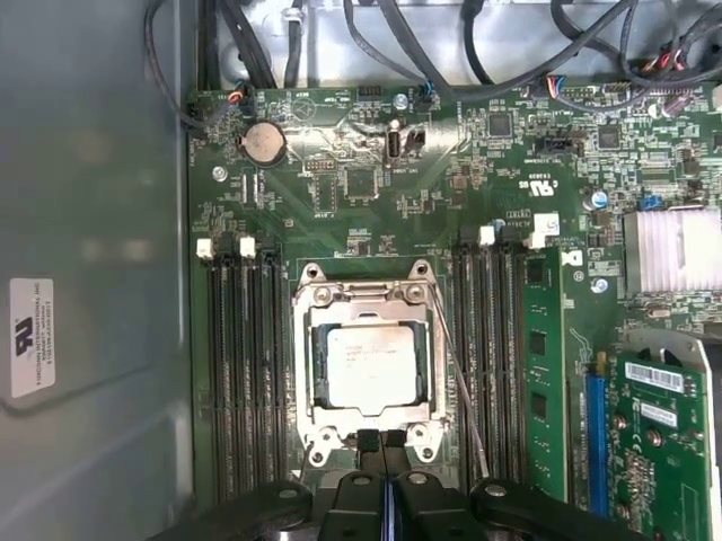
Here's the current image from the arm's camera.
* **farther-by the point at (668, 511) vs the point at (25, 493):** 6.5 cm.
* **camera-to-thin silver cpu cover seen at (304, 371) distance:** 22.5 cm.
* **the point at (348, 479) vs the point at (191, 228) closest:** The point at (348, 479).
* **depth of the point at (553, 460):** 20.2 cm.
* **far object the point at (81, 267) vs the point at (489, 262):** The point at (489, 262).
